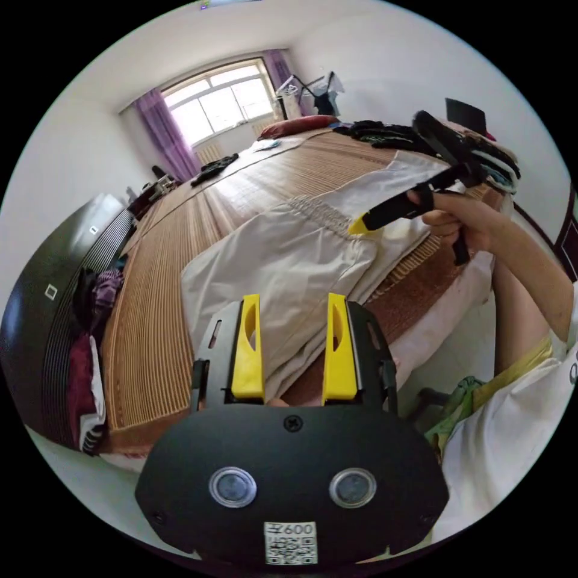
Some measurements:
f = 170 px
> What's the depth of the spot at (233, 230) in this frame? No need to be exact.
0.64 metres
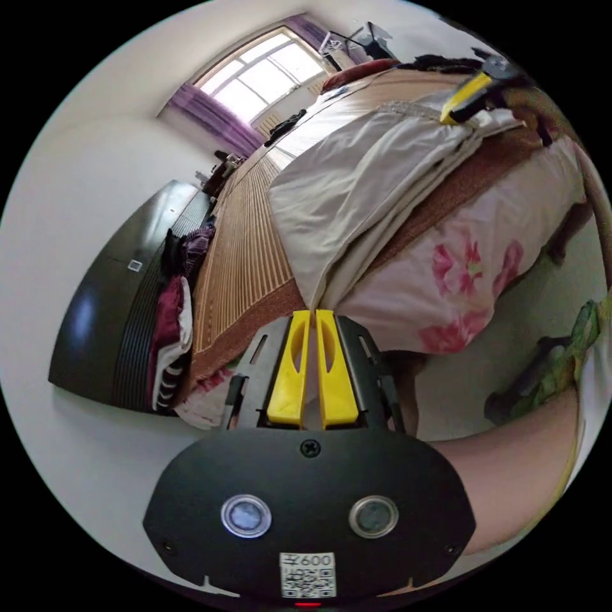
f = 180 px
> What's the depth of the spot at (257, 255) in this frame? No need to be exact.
0.48 metres
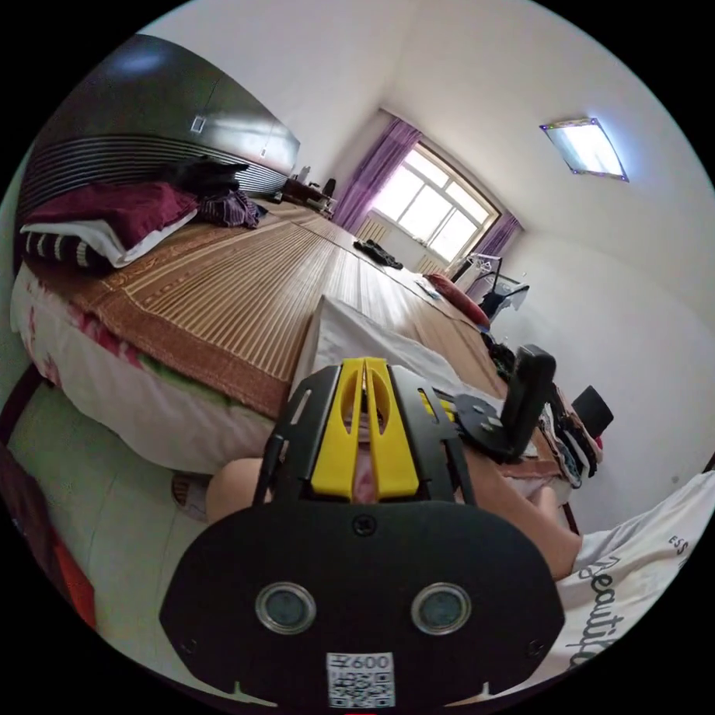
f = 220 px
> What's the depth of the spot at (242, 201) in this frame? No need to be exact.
0.89 metres
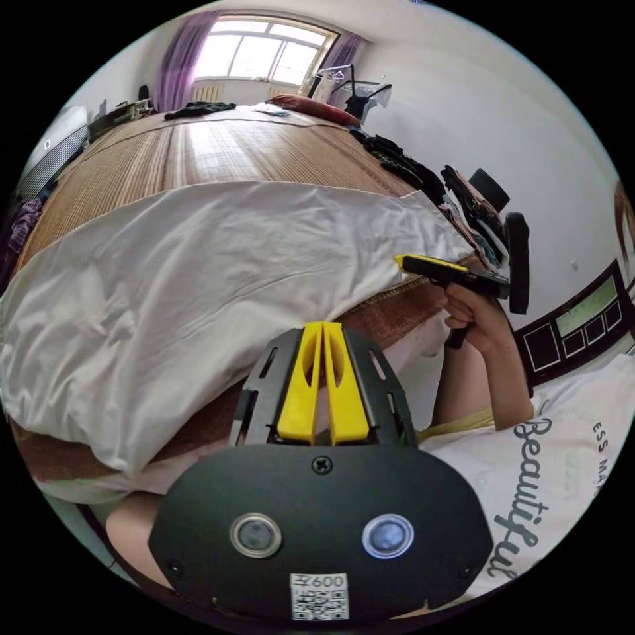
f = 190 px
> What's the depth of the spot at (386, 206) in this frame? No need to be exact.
0.61 metres
